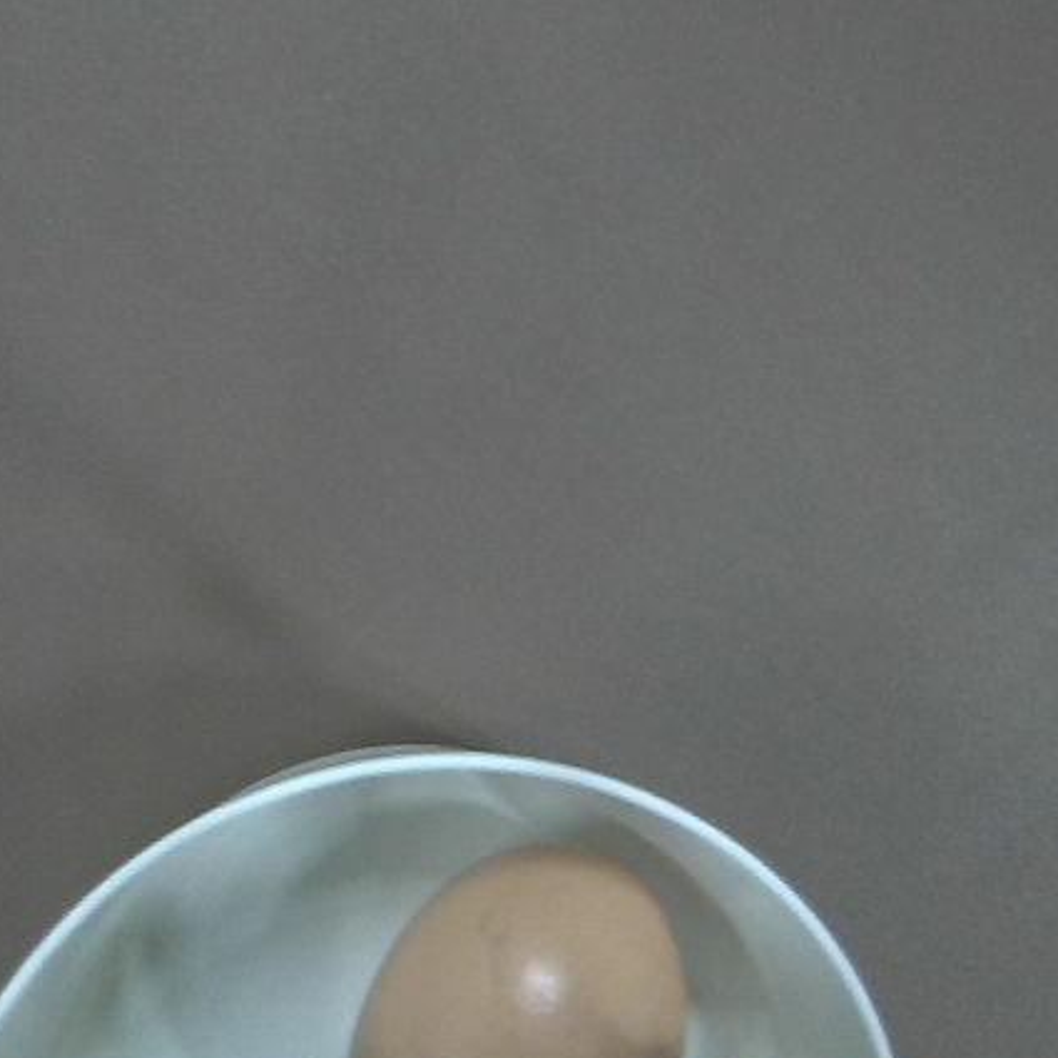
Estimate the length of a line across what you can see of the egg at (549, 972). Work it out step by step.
True size: about 4.0 cm
Edge pixels: (382, 972), (683, 972)
Size in pixels = 683 - 382 = 301 px
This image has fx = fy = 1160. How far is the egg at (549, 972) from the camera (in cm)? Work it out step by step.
Distance = focal length * true size / size in pixels = 1160 * 4.0 / 301 = 15.4 cm
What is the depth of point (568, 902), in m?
0.150
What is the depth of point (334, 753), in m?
0.177
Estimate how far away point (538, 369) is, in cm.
17.7
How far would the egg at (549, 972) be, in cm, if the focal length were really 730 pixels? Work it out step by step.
Distance = focal length * true size / size in pixels = 730 * 4.0 / 301 = 9.7 cm
